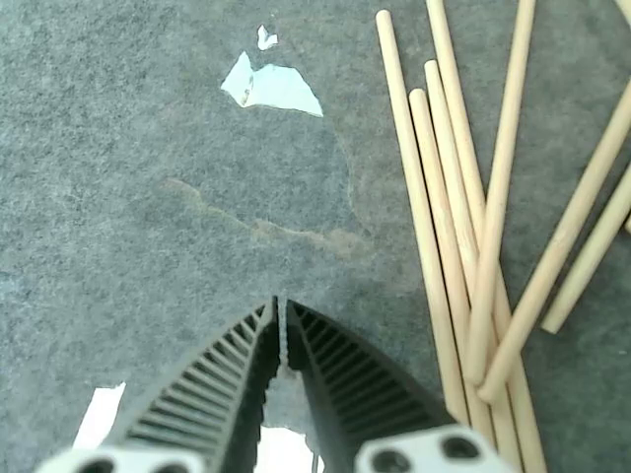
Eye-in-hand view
Work out whether the spot at (x=209, y=453) or the spot at (x=347, y=28) is the more distant one.
=> The spot at (x=347, y=28).
What is the depth value of the spot at (x=266, y=333)? Answer in metres.
=> 0.112 m.
Tell me which of the spot at (x=472, y=130) and the spot at (x=160, y=419) is more distant from the lens.
=> The spot at (x=472, y=130).
At what distance from the camera does the spot at (x=17, y=27) appear? Answer in metres.
=> 0.216 m.
Along the viewing direction, how far away is the spot at (x=539, y=342)? Answer in metres.
=> 0.136 m.
